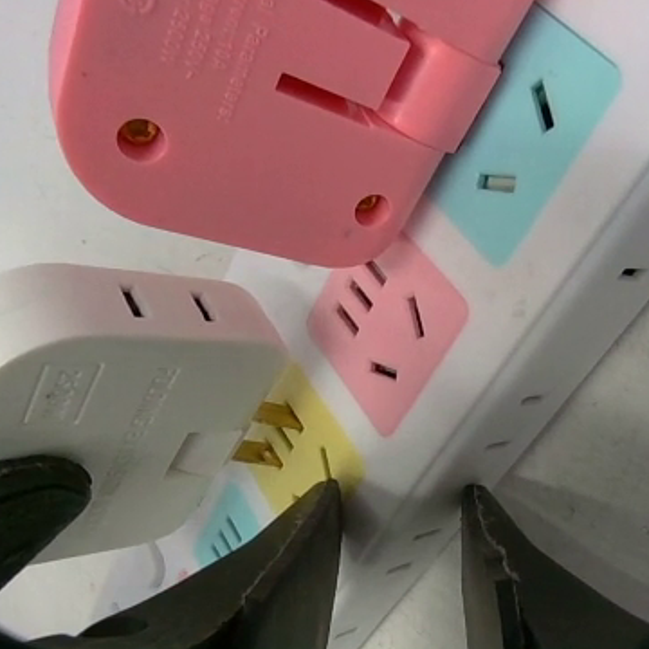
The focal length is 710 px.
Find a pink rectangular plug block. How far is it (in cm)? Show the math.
Position in the image: (273, 116)
Edges: (56, 123), (471, 123)
Size in the image = 471 - 56 = 415 px
True size ~ 5.9 cm
Distance from the camera = focal length * true size / size in the image = 710 * 5.9 / 415 = 10.1 cm
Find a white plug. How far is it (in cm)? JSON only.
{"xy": [132, 375], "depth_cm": 11.4}
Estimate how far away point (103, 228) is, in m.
0.289
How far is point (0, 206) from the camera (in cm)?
37.4
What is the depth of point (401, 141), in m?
0.108
